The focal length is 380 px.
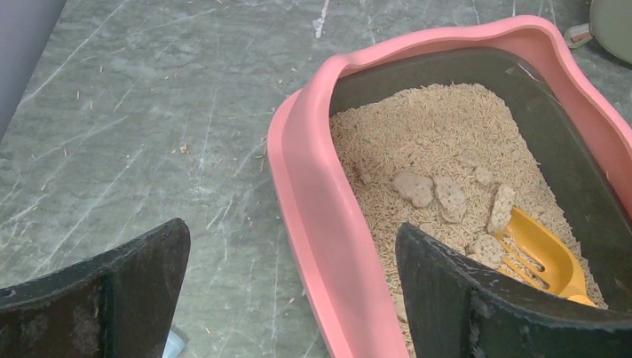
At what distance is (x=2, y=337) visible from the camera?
5.6 cm

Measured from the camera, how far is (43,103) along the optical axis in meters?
0.370

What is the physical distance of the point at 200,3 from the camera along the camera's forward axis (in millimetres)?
425

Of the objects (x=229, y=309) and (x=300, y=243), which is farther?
(x=229, y=309)

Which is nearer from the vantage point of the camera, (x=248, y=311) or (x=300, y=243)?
(x=300, y=243)

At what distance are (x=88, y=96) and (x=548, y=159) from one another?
1.500ft

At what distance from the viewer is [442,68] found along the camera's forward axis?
367mm

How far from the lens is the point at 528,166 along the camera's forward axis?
382 mm

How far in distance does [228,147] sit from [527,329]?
340 mm

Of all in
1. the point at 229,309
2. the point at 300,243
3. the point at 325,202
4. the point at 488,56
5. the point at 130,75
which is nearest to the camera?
the point at 325,202

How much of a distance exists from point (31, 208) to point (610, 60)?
0.637 m

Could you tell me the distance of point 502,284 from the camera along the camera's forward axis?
0.086 m

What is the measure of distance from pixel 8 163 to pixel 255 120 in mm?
235

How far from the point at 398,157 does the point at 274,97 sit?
140 mm

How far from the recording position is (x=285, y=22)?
0.428 metres

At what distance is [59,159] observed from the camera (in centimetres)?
35.5

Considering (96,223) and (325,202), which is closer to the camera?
(325,202)

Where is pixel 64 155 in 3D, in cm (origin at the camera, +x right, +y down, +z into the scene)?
(-24.0, -2.3, 35.7)

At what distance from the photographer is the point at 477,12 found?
0.458 metres

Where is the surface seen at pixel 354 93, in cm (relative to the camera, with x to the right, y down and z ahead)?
(3.5, -7.9, 35.5)

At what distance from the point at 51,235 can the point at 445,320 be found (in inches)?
14.11

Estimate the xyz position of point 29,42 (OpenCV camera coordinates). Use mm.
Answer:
(-297, -142, 387)

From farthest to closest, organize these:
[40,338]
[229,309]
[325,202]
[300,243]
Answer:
[229,309] > [300,243] > [325,202] > [40,338]
